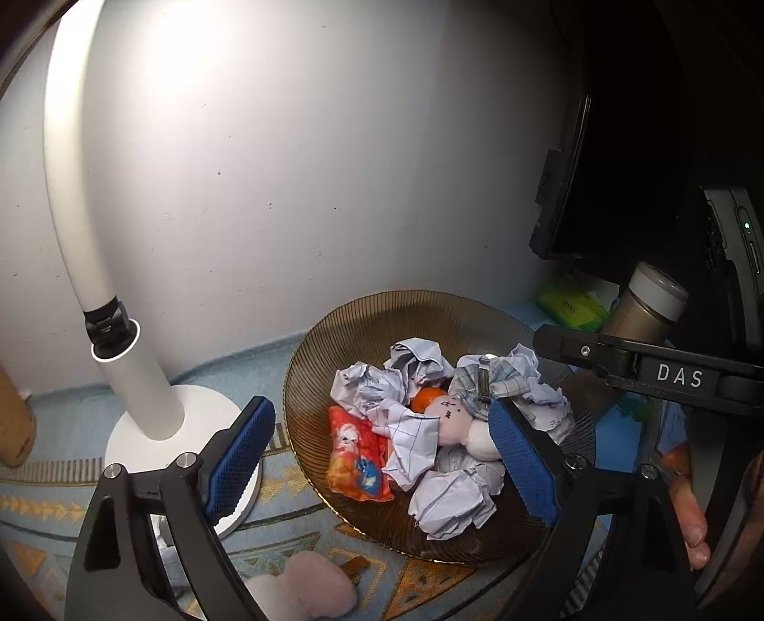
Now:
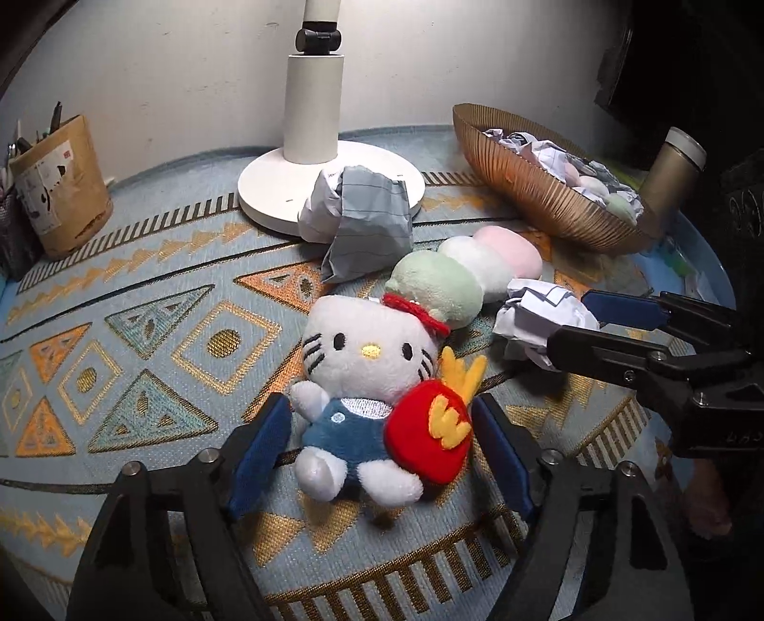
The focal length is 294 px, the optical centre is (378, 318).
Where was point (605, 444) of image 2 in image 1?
out of view
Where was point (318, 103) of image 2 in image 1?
[134, 398]
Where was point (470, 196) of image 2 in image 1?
hidden
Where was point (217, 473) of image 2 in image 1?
on the gripper
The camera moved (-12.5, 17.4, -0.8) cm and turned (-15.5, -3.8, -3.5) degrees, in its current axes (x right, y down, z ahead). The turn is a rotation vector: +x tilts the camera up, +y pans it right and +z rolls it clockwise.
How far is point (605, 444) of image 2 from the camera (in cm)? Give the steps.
In image 1: out of view, so can't triangulate
Depth ~ 12.6 cm
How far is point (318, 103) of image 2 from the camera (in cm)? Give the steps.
In image 1: (134, 398)
Lens distortion: too large to triangulate
Depth ~ 18.4 cm
